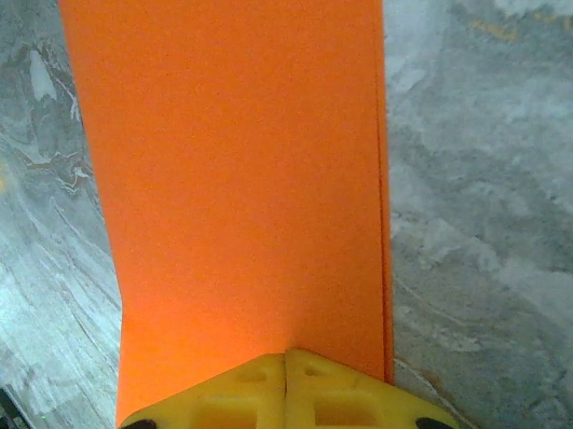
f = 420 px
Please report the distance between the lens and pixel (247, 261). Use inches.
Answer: 3.6 in
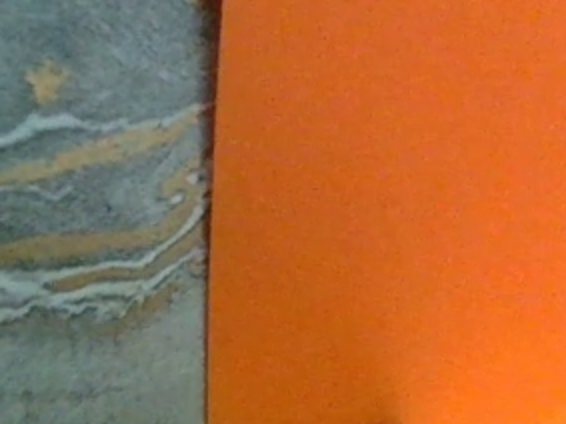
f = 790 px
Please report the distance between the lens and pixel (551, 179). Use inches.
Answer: 3.7 in
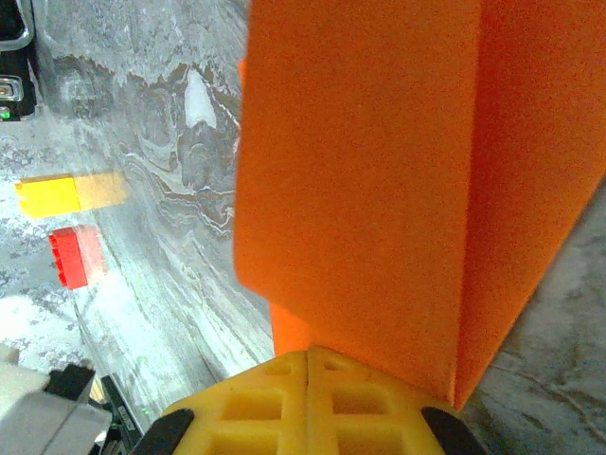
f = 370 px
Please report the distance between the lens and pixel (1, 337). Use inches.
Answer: 22.0 in
